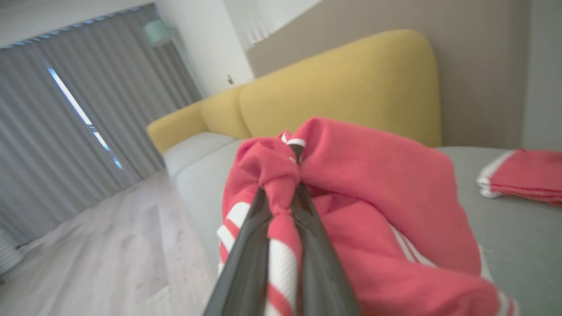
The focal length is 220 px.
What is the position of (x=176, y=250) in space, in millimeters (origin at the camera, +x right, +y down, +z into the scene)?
(-619, 492, 1250)

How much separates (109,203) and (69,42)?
2.021 meters

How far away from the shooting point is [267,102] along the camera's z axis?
1144 millimetres

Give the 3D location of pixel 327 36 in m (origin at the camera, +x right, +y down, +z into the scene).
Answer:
(0.223, -0.631, 1.017)

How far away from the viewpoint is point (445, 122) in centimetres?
78.8

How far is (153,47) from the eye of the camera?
9.563 ft

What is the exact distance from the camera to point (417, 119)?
0.664 meters

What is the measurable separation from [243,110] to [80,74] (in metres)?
2.617

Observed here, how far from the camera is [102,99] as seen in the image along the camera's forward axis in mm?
2717

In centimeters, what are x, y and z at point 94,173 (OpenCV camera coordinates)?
(-251.3, 7.5, 279.8)

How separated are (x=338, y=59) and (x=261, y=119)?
0.685 meters

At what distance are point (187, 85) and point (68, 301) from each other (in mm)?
2895

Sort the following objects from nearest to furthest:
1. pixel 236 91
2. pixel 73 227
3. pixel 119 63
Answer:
pixel 236 91 → pixel 73 227 → pixel 119 63

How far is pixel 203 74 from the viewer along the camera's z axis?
8.877 feet

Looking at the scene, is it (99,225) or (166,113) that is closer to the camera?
(99,225)

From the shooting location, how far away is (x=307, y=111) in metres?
0.904

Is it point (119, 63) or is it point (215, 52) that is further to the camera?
point (119, 63)

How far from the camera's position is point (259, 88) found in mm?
1200

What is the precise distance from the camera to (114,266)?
1.345 m

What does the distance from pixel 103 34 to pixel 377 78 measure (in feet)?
11.582

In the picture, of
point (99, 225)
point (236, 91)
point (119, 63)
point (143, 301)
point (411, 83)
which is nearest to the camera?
point (411, 83)

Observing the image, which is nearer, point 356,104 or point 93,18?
point 356,104

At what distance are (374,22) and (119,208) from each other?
2.798 meters
